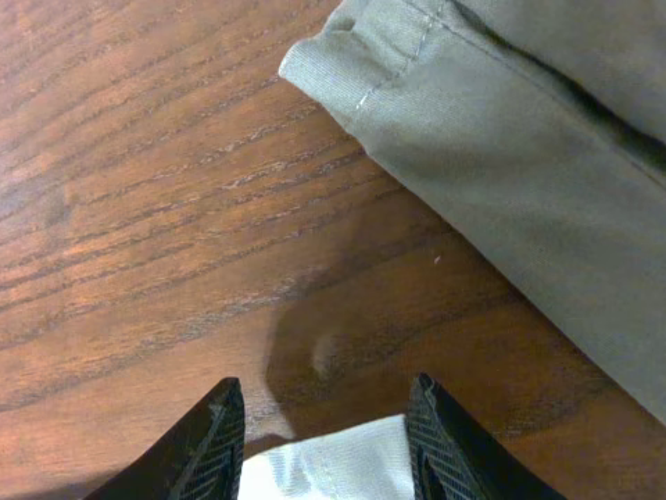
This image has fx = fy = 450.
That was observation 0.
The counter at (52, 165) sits 130 mm from the camera.
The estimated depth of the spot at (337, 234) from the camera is 104 mm.
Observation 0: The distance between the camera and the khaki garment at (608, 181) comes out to 85 mm.
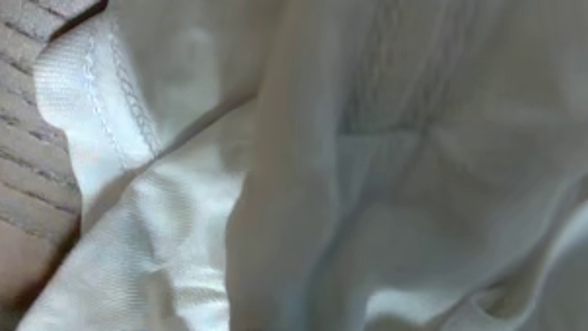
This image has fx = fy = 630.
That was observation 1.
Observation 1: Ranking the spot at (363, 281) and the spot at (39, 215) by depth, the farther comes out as the spot at (39, 215).
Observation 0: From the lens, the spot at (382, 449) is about 98 mm away.
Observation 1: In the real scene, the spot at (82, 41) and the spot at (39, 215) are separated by 45 mm, point to point.
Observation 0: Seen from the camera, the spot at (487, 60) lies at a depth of 92 mm.
